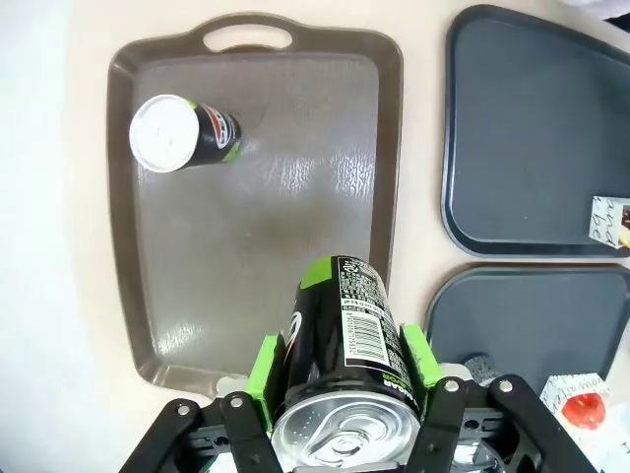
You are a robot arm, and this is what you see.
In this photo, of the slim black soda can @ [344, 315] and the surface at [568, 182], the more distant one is the surface at [568, 182].
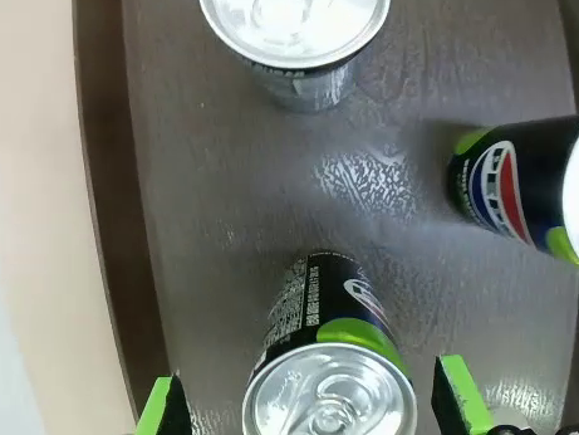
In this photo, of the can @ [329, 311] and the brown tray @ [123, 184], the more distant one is the brown tray.
